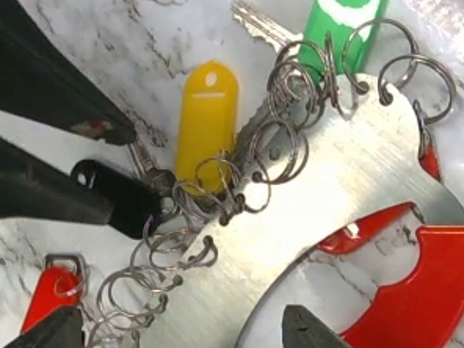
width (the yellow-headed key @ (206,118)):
20 mm.
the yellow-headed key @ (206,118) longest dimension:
46 mm.
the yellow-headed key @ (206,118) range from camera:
225 mm.
